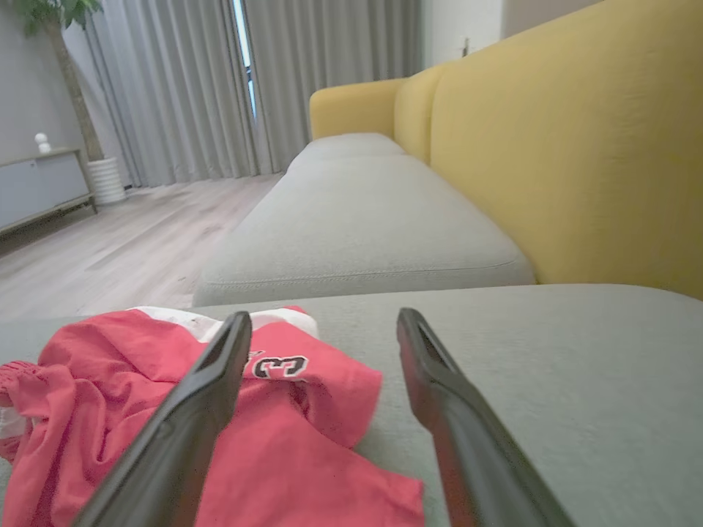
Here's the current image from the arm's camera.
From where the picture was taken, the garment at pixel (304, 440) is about 17.7 cm away.
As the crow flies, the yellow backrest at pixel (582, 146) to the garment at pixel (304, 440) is 51.8 cm.
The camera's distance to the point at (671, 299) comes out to 38.4 cm.
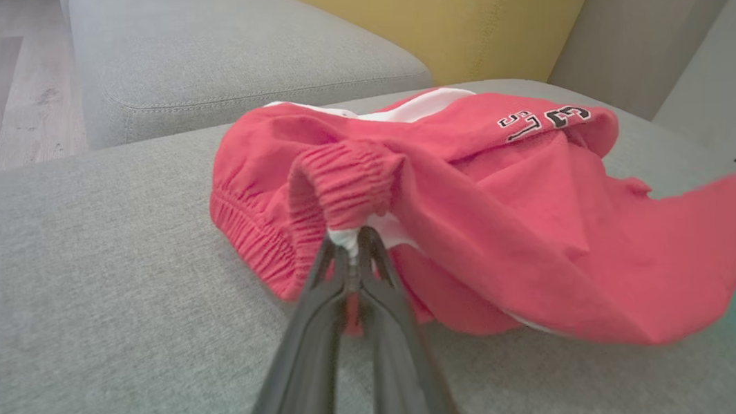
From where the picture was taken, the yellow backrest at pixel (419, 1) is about 67.9 cm away.
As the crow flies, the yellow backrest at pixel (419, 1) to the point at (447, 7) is 7.3 cm.
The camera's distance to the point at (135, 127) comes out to 37.7 cm.
